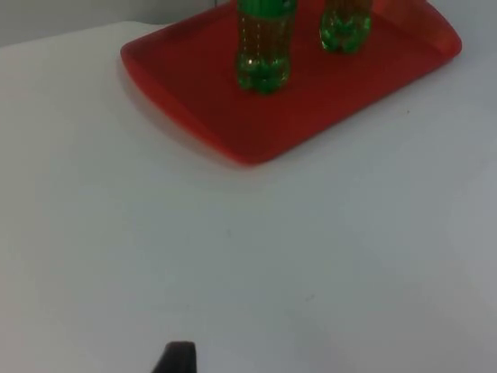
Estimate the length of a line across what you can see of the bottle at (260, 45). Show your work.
Real size ≈ 5.4 cm
Endpoints: (239, 45), (288, 46)
Size in pixels = √((288 − 239)² + (46 − 45)²) = 49 px
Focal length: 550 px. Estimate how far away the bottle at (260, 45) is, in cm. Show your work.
Distance from the camera = focal length × real size / size in pixels = 550 × 5.4 / 49 = 60.6 cm
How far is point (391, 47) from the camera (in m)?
0.693
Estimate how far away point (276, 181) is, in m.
0.551
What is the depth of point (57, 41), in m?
0.713
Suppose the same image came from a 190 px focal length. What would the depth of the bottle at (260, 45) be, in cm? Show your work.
Distance from the camera = focal length × real size / size in pixels = 190 × 5.4 / 49 = 20.9 cm
